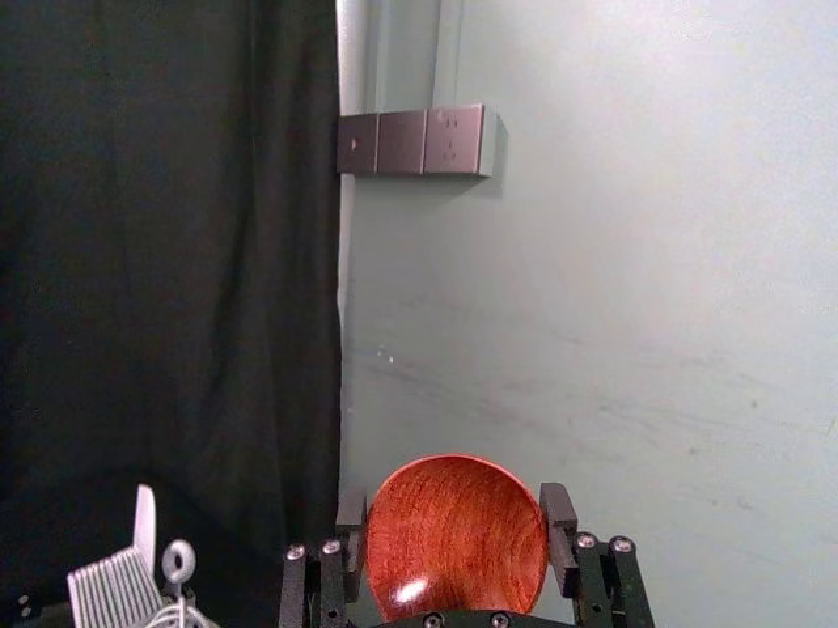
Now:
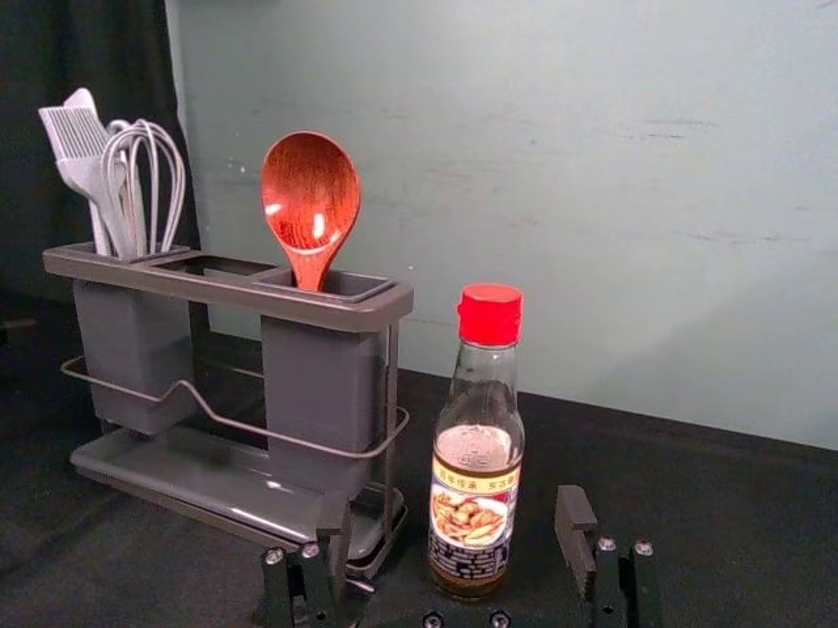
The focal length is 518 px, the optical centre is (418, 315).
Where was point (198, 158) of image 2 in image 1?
[350, 339]
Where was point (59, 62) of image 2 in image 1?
[235, 256]
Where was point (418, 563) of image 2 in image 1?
out of view
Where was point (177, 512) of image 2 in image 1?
out of view
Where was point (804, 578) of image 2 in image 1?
out of view
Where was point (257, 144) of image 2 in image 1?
[409, 337]
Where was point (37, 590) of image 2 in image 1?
out of view
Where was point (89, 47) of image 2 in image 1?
[264, 240]
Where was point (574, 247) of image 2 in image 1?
[813, 559]
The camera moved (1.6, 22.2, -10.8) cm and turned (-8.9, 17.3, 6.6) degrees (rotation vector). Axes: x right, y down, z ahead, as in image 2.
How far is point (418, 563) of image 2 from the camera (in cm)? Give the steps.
In image 1: out of view, so can't triangulate
Depth ≈ 30.2 cm
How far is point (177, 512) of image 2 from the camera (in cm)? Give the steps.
In image 1: out of view, so can't triangulate
Depth ≈ 32.8 cm
